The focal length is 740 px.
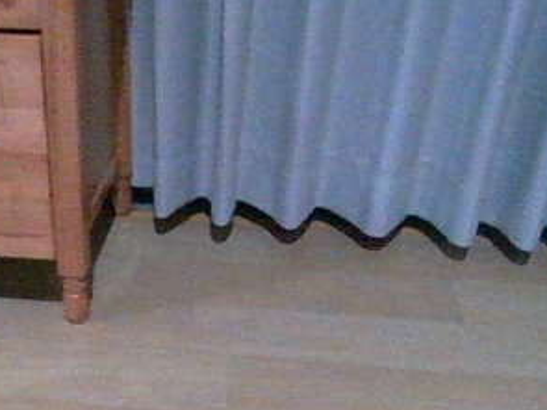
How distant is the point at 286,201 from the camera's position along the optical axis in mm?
1193

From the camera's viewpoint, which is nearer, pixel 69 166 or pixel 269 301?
pixel 69 166

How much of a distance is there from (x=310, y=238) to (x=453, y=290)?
252 millimetres

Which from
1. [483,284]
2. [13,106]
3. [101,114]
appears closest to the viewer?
[13,106]

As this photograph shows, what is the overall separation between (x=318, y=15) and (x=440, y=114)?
245 mm

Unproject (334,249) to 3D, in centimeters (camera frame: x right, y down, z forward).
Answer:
(10.0, 7.6, 125.4)

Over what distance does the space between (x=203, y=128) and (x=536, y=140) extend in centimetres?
49.6

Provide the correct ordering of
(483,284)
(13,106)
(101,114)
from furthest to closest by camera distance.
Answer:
1. (483,284)
2. (101,114)
3. (13,106)

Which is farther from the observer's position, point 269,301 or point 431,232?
point 431,232

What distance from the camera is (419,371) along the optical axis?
0.99m

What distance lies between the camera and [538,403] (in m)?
0.95

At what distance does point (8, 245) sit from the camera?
908 mm

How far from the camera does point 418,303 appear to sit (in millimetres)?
1134

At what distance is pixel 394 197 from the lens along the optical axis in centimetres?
120.1

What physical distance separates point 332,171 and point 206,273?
0.841ft

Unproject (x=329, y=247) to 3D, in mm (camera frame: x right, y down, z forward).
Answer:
(91, 73, 1260)

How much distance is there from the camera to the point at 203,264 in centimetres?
119.0

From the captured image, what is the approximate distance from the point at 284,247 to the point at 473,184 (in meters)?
0.31

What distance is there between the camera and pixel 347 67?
1.12m

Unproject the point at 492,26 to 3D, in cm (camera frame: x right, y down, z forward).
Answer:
(29.4, -23.9, 108.0)

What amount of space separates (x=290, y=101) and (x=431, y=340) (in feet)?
1.32

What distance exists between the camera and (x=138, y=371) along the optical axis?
0.95m
